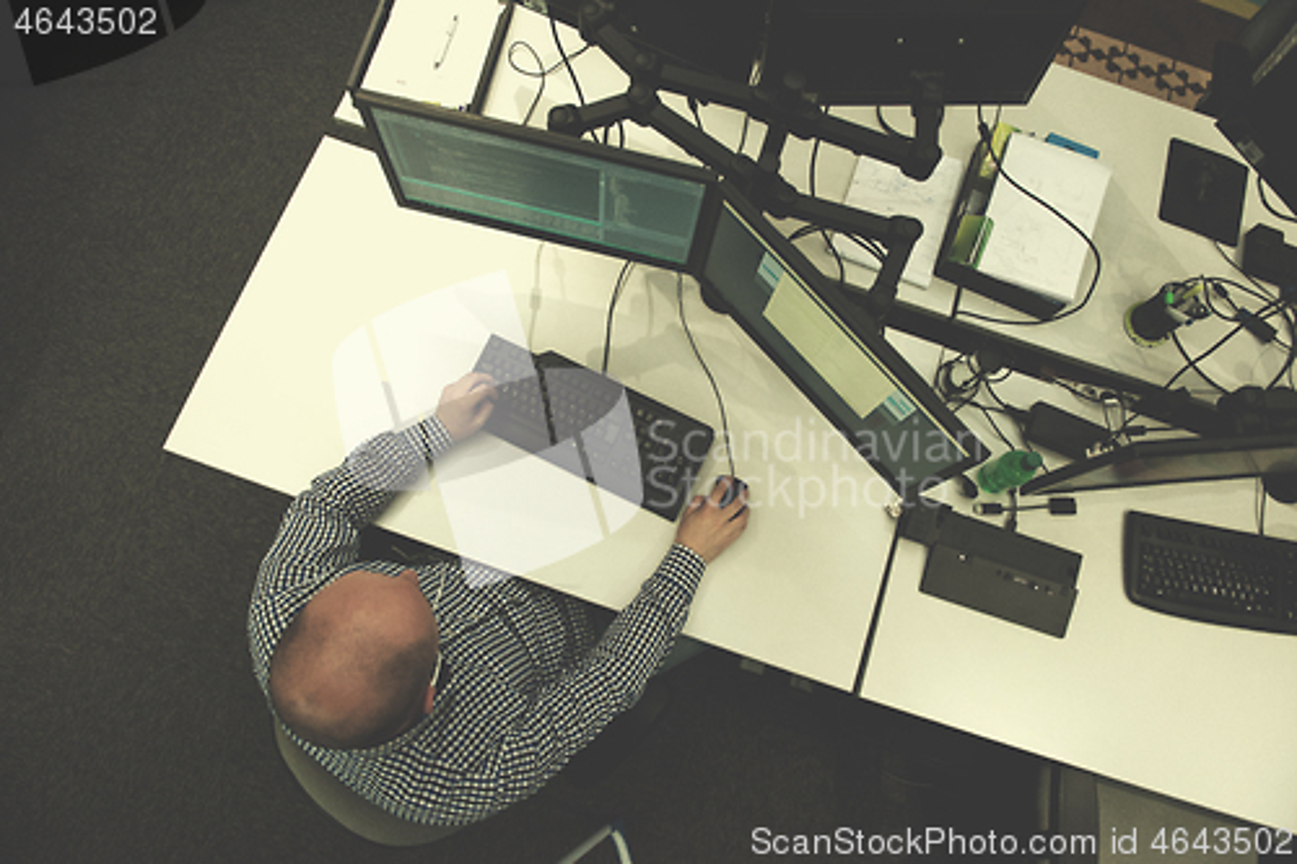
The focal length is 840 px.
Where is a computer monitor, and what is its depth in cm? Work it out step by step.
Position in the image: (538, 182)
Endpoints: (367, 125), (696, 224)
Size in pixels = sqrt((696 - 367)^2 + (224 - 125)^2) = 344 px
Real size ≈ 51.9 cm
Depth = focal length * real size / size in pixels = 840 * 51.9 / 344 = 126.7 cm
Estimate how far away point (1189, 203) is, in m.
1.65
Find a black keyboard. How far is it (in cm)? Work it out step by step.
Position in the image: (595, 426)
Endpoints: (475, 367), (693, 478)
Size in pixels = sqrt((693 - 475)^2 + (478 - 367)^2) = 245 px
Real size ≈ 42.9 cm
Depth = focal length * real size / size in pixels = 840 * 42.9 / 245 = 147.1 cm
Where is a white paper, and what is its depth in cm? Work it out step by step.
Position in the image: (1038, 229)
Endpoints: (1028, 289), (1057, 146)
Size in pixels = sqrt((1057 - 1028)^2 + (289 - 146)^2) = 146 px
Real size ≈ 26.7 cm
Depth = focal length * real size / size in pixels = 840 * 26.7 / 146 = 153.6 cm
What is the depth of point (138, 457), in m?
2.14
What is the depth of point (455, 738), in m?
1.32
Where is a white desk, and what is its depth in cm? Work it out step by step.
Position in the image: (649, 354)
Endpoints: (255, 276), (883, 561)
Size in pixels = sqrt((883 - 255)^2 + (561 - 276)^2) = 690 px
Real size ≈ 124.6 cm
Depth = focal length * real size / size in pixels = 840 * 124.6 / 690 = 151.7 cm
